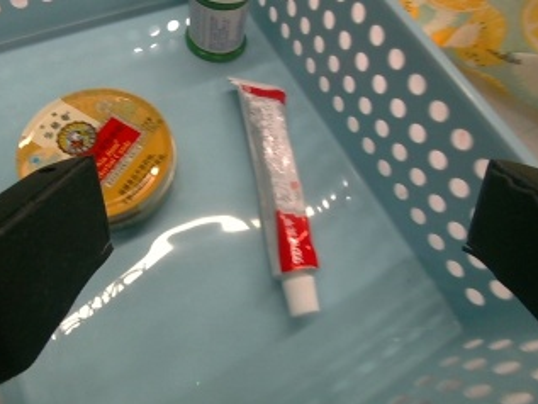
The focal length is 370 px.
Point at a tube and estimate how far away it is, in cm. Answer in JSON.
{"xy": [279, 199], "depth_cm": 17.5}
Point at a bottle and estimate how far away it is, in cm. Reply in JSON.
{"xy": [216, 28], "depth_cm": 21.0}
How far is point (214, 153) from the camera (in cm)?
20.5
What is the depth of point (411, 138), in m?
0.17
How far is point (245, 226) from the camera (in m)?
0.19
